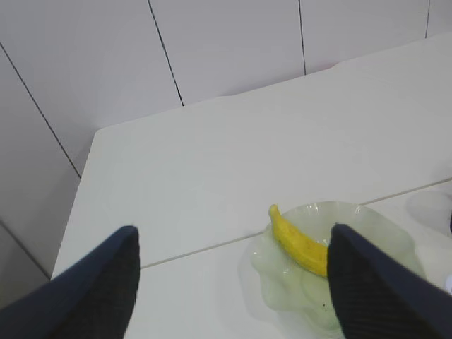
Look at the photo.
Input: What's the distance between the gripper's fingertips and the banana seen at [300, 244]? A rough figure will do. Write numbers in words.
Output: four hundred twenty-two millimetres
